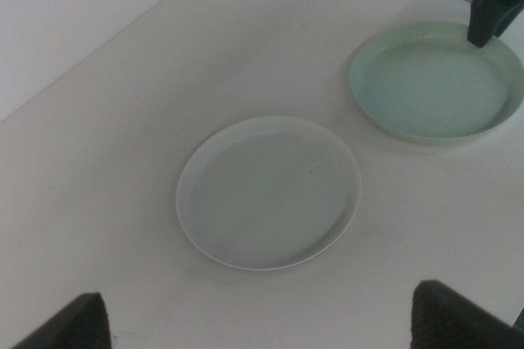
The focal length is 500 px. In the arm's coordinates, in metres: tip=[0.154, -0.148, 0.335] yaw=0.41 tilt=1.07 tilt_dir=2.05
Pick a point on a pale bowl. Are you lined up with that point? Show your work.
Pale bowl: at (268, 192)
Where the gripper would land if lowered vertically: below the picture
Error right in the picture ≈ -0.024 m
Error up in the picture ≈ 0.286 m
Picture right, in the arm's axes = (cos(yaw), sin(yaw)) = (cos(0.41), sin(0.41)) = (0.917, 0.399)
Picture up, in the arm's axes = (-sin(yaw), cos(yaw)) = (-0.399, 0.917)
Move = error right · picture right + error up · picture up = -0.024 · (0.917, 0.399) + 0.286 · (-0.399, 0.917) = (-0.136, 0.253) m
Target = tip + move = (0.154, -0.148) + (-0.136, 0.253) = (0.018, 0.105) m
Distance to move = √((-0.136)² + 0.253²) = 0.287 m
Lined up (within 0.02 m)? 0.287 ≥ 0.02, so no
